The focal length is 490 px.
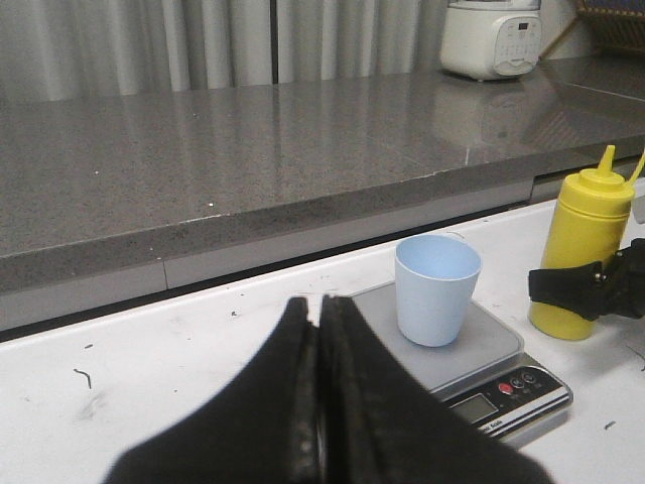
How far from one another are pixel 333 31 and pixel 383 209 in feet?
2.306

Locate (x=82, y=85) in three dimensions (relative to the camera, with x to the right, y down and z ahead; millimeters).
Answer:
(-507, -282, 1047)

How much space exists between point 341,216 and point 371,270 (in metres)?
0.081

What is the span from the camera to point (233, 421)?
6.5 cm

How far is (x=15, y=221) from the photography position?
53.7cm

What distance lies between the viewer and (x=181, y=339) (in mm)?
515

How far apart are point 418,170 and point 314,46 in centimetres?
66.0

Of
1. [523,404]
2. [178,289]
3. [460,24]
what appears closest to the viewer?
[523,404]

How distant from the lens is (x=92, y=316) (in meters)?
0.547

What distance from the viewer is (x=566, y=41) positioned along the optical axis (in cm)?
159.4

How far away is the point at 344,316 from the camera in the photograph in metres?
0.106

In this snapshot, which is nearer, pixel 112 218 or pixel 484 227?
pixel 112 218

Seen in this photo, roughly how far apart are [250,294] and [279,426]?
21.03 inches

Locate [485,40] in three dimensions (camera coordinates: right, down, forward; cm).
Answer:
(38.0, -42.0, 116.9)

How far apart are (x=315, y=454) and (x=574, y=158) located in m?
0.859

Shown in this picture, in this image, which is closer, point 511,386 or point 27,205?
point 511,386

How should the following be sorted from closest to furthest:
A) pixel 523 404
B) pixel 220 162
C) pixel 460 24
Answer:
pixel 523 404 → pixel 220 162 → pixel 460 24

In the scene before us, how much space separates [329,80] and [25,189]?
2.628ft

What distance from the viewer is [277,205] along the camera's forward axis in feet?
1.928

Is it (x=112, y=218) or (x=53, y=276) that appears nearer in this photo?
(x=53, y=276)

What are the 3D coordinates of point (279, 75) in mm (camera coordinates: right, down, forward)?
(-106, -351, 1202)

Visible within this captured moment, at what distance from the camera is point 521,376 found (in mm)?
445

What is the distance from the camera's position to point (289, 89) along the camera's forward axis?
3.745 ft
